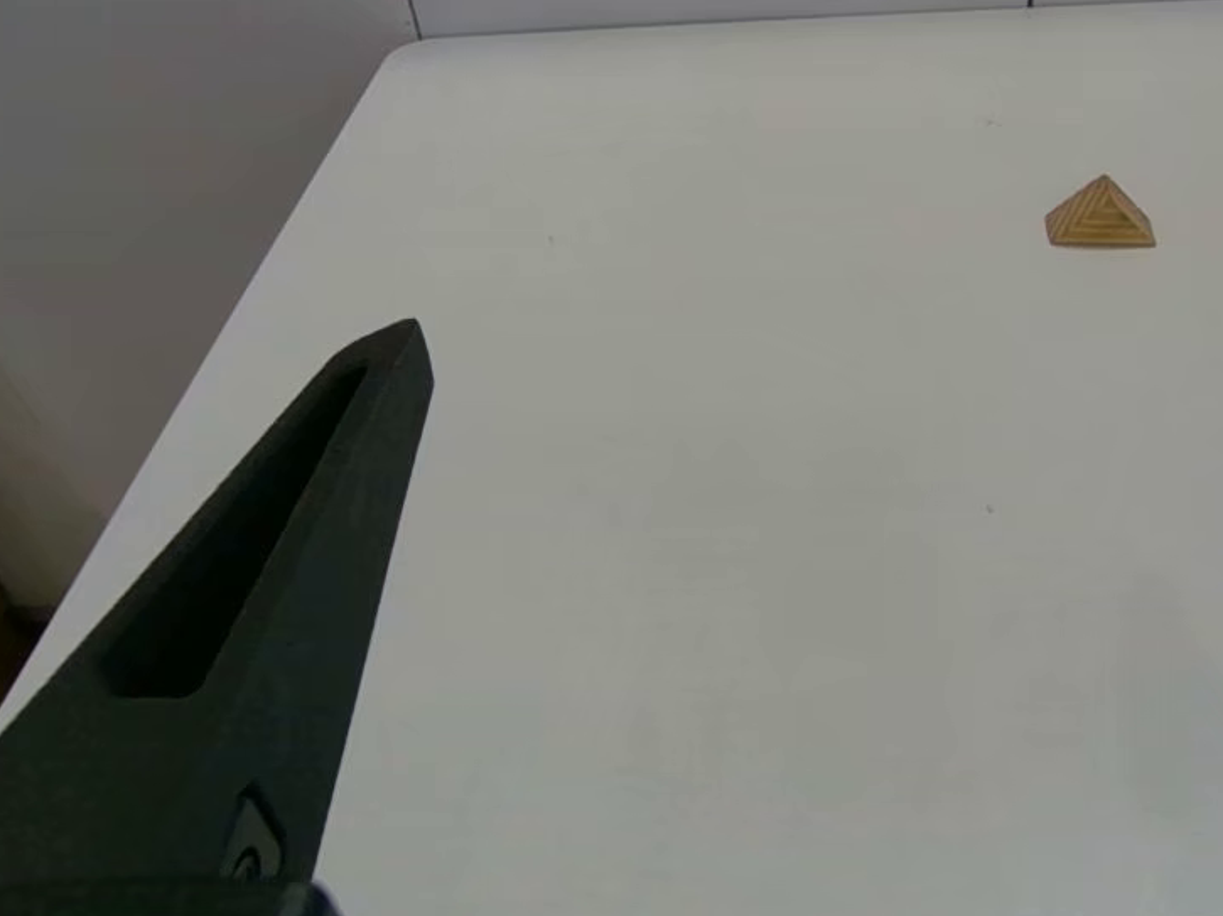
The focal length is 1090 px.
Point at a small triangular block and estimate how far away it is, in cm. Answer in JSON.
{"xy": [1102, 215], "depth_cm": 49.5}
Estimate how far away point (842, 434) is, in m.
0.413
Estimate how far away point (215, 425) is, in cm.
42.9
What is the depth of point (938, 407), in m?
0.422
